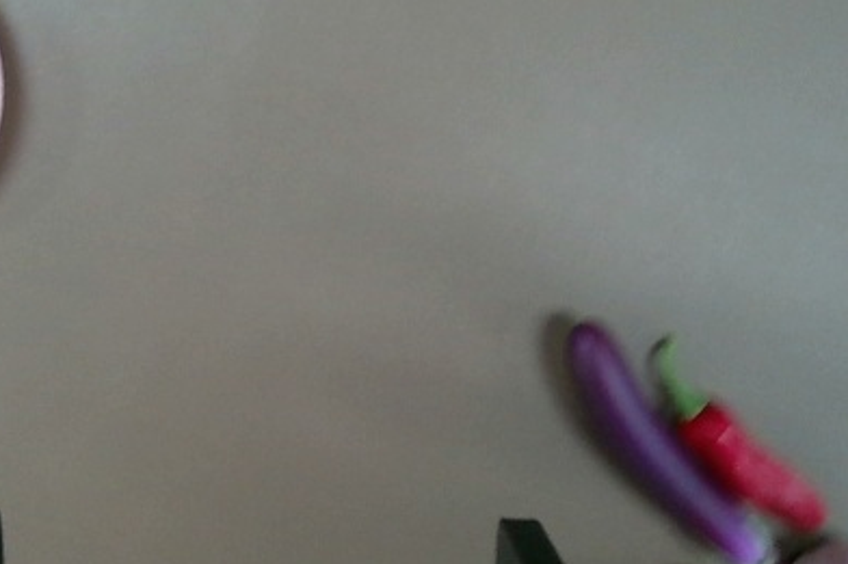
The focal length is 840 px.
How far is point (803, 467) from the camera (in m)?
0.592
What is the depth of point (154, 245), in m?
0.541
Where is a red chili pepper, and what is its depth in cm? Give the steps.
Location: (712, 433)
Edges: (656, 370), (808, 530)
Apparent size = sqrt((808 - 656)^2 + (530 - 370)^2) = 221 px
Actual size: about 15.2 cm
Distance from the camera = focal length * actual size / apparent size = 840 * 15.2 / 221 = 57.8 cm
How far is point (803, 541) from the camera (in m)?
0.599
